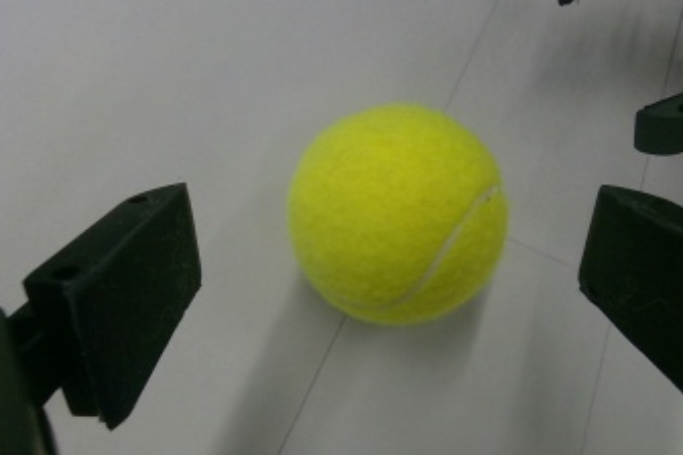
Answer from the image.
Input: Could you tell me whether the yellow-green tennis ball would fit into a gap 8 cm wide?
Output: yep
Input: Can you tell how far the yellow-green tennis ball is from the camera?
Output: 10.8 cm
